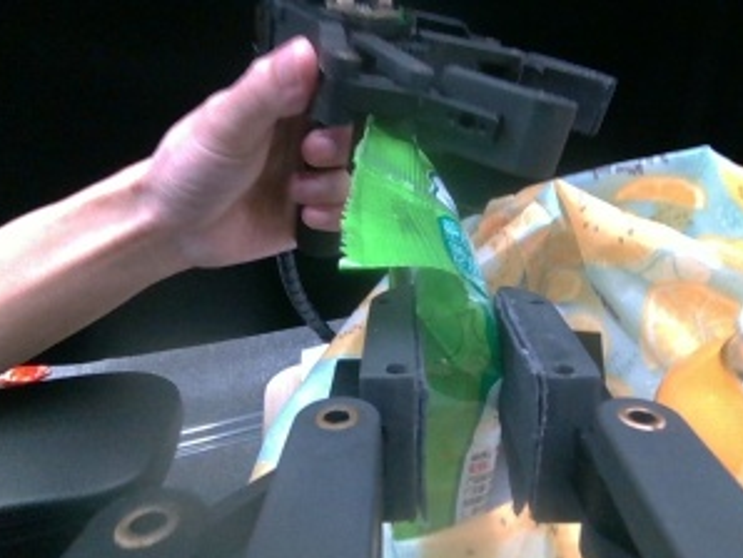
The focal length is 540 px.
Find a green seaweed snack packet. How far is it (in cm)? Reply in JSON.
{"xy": [402, 232], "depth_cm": 10.8}
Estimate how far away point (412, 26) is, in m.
0.222
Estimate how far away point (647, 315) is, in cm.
23.2
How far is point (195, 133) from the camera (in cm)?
22.3
